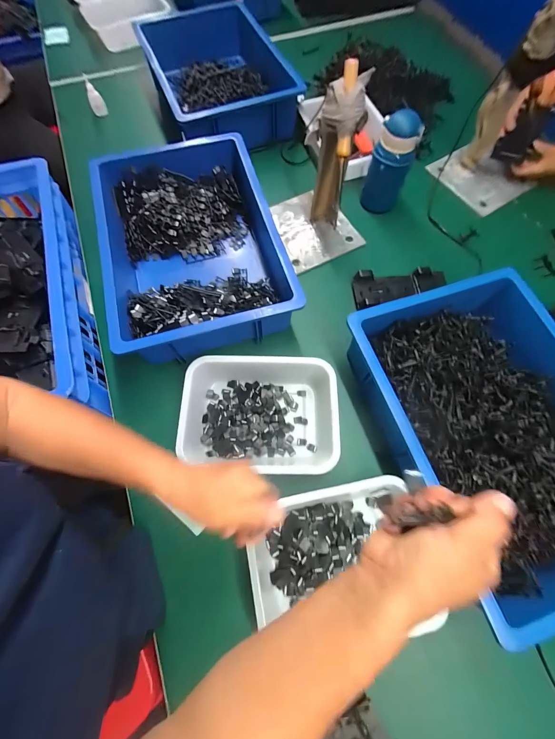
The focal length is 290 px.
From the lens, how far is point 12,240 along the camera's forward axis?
635mm

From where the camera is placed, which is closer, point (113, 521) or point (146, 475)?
point (146, 475)

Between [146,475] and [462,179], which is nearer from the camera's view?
[146,475]

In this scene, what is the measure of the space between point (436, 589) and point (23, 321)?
77.3 cm

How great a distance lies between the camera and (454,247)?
0.660 metres

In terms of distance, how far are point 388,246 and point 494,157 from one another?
32.5 centimetres

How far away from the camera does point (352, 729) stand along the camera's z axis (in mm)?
365

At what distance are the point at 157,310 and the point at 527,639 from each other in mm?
652

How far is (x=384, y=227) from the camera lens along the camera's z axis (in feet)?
2.319

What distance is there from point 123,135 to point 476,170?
112.8cm

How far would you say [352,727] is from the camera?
1.202 feet

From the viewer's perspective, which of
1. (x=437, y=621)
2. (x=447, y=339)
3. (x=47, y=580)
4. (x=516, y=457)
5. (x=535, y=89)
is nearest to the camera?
(x=47, y=580)

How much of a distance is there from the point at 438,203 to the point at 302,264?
1.201 ft

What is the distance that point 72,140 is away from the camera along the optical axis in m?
1.030

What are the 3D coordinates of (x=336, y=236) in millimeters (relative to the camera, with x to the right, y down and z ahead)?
(137, -309, 670)

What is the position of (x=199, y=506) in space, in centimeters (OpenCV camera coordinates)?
(-7.2, 12.6, 26.6)

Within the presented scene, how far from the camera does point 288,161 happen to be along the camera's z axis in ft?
2.510

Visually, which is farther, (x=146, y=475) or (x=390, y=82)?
(x=390, y=82)

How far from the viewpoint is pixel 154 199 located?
619mm

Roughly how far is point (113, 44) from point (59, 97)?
9.43 inches

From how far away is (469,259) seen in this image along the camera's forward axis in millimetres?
654

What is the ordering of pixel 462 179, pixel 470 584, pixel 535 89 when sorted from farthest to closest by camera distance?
pixel 462 179 > pixel 535 89 > pixel 470 584

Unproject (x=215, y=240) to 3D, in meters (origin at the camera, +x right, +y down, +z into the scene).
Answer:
(-0.139, -0.289, 0.648)
